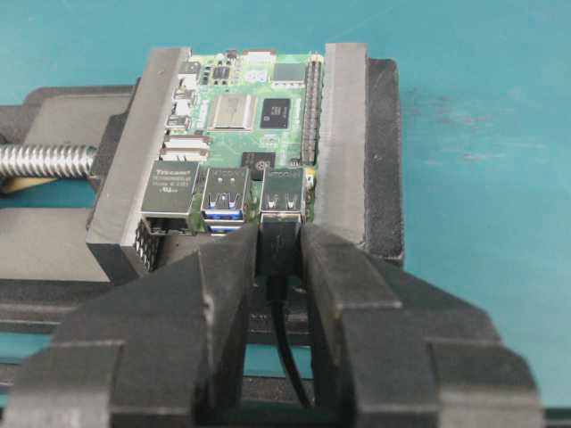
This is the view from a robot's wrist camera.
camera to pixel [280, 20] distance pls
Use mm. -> 381 millimeters.
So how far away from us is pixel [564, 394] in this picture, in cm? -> 21.1 centimeters.
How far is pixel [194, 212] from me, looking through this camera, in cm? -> 19.5 centimeters.
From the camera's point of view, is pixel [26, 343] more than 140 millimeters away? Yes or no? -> Yes.
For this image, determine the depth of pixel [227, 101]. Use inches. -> 9.4 inches.
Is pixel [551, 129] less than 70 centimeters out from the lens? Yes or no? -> Yes.
